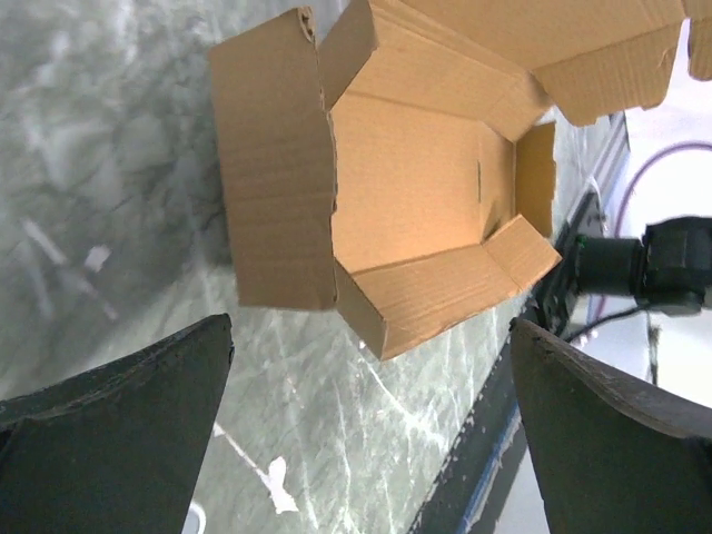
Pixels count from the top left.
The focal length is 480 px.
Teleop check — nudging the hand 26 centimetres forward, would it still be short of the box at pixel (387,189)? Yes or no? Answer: No
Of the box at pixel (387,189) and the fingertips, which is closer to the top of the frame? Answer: The box at pixel (387,189)
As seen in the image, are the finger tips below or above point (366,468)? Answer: Above
